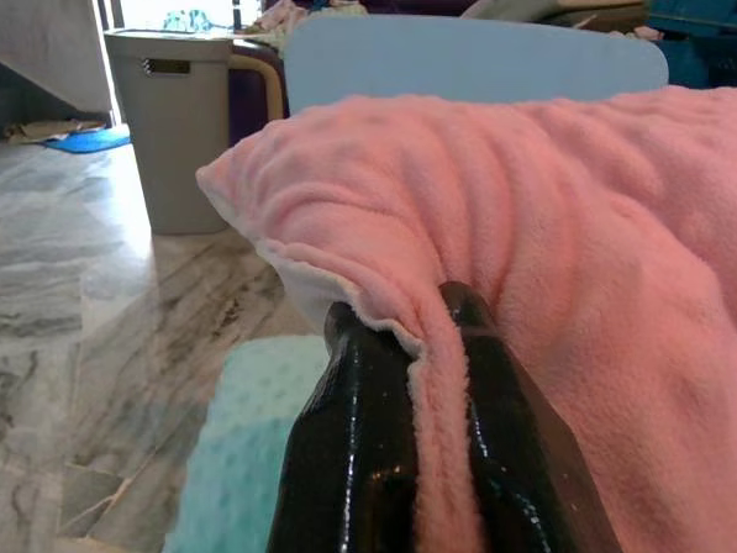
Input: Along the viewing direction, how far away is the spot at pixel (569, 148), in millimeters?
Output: 134
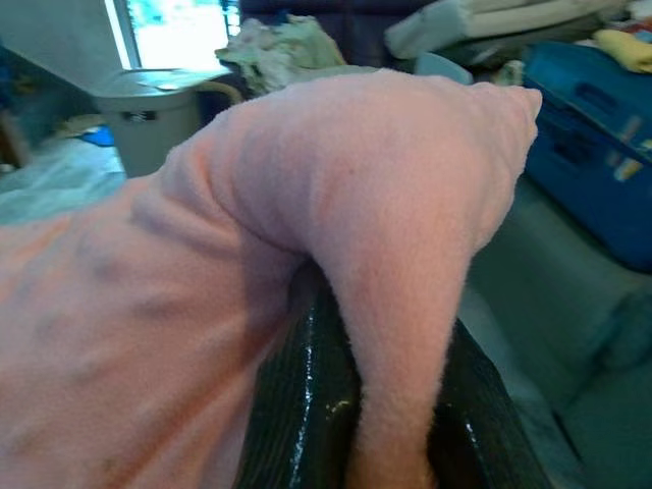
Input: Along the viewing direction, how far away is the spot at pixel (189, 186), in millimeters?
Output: 108
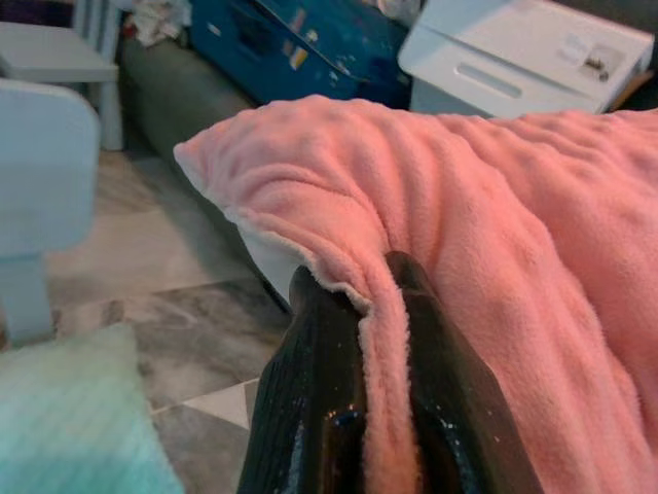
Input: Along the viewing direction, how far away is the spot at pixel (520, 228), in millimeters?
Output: 111
